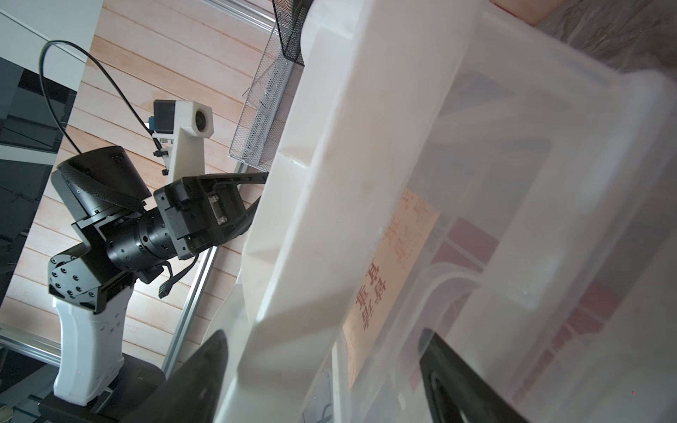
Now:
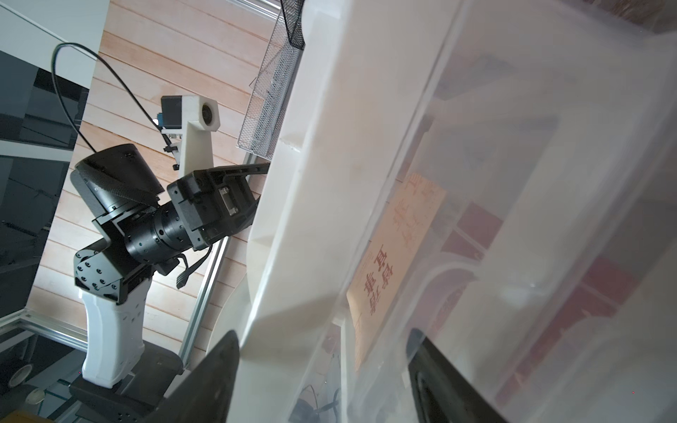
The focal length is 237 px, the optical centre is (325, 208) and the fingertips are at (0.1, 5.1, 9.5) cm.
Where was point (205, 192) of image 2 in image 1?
[193, 199]
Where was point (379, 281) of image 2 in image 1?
[372, 295]
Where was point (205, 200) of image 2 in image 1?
[193, 207]
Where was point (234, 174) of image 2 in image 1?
[225, 182]
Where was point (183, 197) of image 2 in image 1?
[170, 204]
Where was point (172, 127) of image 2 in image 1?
[163, 131]
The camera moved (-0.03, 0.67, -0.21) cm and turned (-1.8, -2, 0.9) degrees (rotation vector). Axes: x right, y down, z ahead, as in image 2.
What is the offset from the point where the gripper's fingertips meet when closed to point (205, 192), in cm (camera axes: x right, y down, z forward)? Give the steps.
In image 1: (193, 199)
Lens distortion: small
Without the rotation = (193, 199) rotated by (1.8, 2, -0.9) degrees = (203, 194)
Parallax in x = 203 - 205 = -2 px, too small to triangulate
Estimated depth ≈ 22.5 cm
Right of the camera ≈ -11.3 cm
Down from the camera ≈ -1.4 cm
From the fingertips = (right, down, depth) - fingertips = (-11.3, -1.4, 22.5) - (0.1, 5.1, 9.5) = (-11.4, -6.5, 13.0) cm
Is that point where the fingertips would close? no
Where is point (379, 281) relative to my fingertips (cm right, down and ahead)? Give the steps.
In image 1: (372, 295)
Lens distortion: small
Without the rotation = (372, 295) rotated by (1.8, 2, -0.9) degrees = (381, 286)
Parallax in y = 286 - 281 = 5 px, too small to triangulate
Estimated depth ≈ 12.3 cm
Right of the camera ≈ 2.8 cm
Down from the camera ≈ 3.5 cm
From the fingertips = (right, down, depth) - fingertips = (2.8, 3.5, 12.3) - (0.1, 5.1, 9.5) = (2.7, -1.6, 2.8) cm
Is that point where the fingertips would close? no
